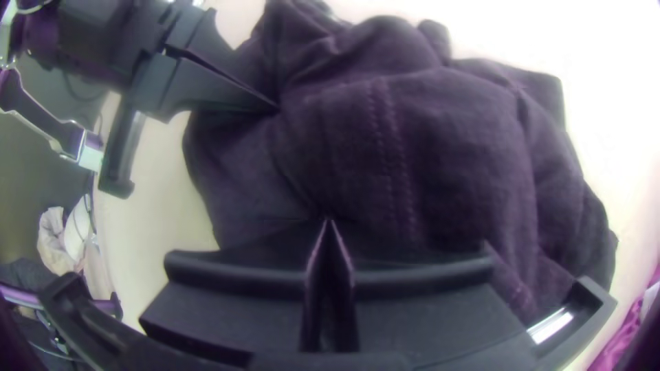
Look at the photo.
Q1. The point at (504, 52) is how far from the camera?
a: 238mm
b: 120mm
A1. b

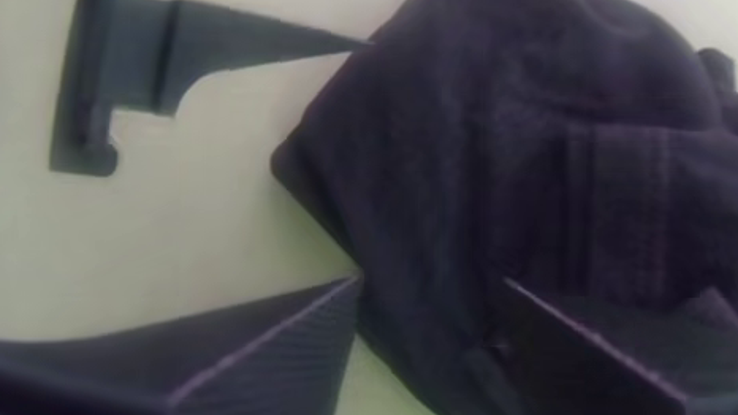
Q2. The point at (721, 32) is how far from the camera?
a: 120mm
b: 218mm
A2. b

